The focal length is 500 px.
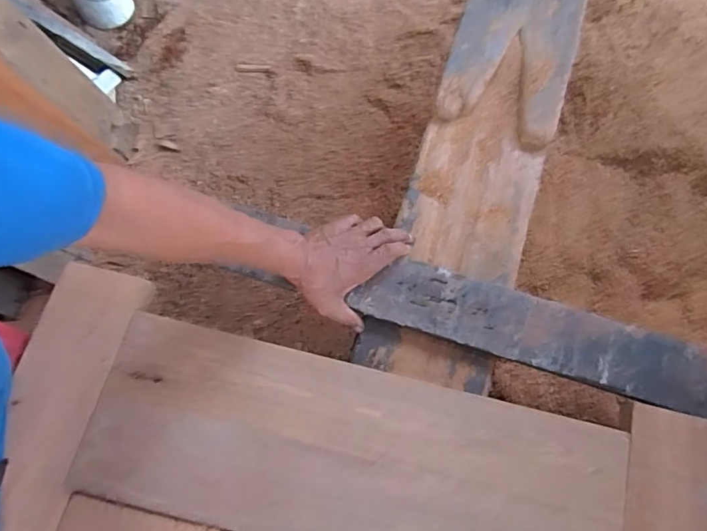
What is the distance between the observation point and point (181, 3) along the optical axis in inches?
68.34

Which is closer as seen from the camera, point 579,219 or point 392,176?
point 579,219

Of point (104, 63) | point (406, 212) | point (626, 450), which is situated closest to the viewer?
point (626, 450)

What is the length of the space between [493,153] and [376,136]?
74.6cm

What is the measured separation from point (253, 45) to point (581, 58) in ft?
3.506

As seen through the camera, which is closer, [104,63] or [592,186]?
[592,186]

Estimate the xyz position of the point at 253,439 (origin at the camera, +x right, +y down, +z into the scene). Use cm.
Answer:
(-11.2, 19.8, 59.2)

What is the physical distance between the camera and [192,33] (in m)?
1.684

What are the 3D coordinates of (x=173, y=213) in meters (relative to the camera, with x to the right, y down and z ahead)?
(-0.166, -0.050, 0.476)

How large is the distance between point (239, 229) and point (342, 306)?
16.8 cm

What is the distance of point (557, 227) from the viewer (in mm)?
829

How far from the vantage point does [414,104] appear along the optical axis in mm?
1389

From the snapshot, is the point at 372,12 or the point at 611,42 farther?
the point at 372,12

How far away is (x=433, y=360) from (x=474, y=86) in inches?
15.83

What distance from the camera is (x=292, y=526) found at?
57.0 centimetres

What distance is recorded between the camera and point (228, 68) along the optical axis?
161.9 centimetres

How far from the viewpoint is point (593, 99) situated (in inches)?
36.82

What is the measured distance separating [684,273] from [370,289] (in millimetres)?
535

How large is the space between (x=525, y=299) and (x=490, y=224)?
0.399ft

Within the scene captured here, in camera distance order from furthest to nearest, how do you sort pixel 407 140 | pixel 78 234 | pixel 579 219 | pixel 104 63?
pixel 104 63 → pixel 407 140 → pixel 579 219 → pixel 78 234

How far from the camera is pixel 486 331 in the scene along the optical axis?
0.626 m

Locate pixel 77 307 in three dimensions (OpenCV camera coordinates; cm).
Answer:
(-33.3, 4.9, 63.8)

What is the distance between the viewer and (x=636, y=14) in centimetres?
109.0
